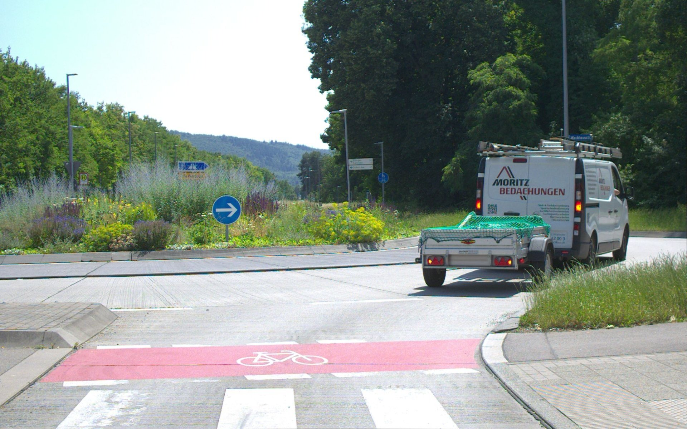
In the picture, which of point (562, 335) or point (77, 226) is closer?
point (562, 335)

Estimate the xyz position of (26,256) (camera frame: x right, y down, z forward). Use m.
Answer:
(-6.05, 0.89, 23.54)

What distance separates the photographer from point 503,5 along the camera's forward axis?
69716 millimetres

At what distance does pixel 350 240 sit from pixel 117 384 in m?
16.3

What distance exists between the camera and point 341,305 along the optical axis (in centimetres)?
1563

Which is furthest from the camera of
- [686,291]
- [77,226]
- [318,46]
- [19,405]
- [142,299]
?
[318,46]

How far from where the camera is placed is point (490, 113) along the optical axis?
6346 centimetres

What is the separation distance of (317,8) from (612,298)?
62774mm

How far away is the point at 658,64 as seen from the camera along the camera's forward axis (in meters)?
54.2

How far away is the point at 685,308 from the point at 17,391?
290 inches

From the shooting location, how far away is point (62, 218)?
80.8 feet

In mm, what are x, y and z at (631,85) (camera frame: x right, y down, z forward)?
(15585, -6658, 65763)

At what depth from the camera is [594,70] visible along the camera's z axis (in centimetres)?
6678

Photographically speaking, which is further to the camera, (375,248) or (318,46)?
(318,46)

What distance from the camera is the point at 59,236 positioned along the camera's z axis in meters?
24.8

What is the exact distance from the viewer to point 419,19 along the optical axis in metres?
69.6

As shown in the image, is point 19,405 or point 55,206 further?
point 55,206

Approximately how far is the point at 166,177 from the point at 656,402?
23976 mm

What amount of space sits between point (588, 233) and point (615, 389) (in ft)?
36.1

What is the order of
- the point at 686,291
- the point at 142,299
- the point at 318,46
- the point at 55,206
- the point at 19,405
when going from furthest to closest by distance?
the point at 318,46, the point at 55,206, the point at 142,299, the point at 686,291, the point at 19,405

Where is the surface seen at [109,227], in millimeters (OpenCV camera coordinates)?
(-4601, 352, 24345)

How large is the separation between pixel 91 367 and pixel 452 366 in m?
3.09

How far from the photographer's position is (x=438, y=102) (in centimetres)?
7189
